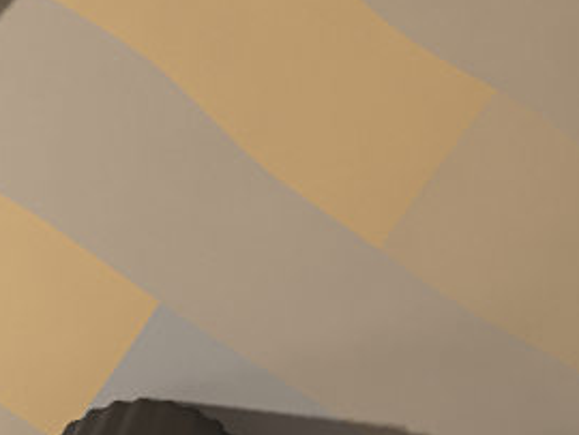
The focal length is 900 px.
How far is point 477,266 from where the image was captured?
0.508 feet

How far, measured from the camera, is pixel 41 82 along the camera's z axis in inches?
5.88

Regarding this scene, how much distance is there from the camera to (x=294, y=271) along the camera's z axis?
15.5 centimetres

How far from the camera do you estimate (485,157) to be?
15.1 cm

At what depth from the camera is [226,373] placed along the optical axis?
15.8 centimetres

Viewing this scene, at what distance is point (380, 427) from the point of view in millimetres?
160
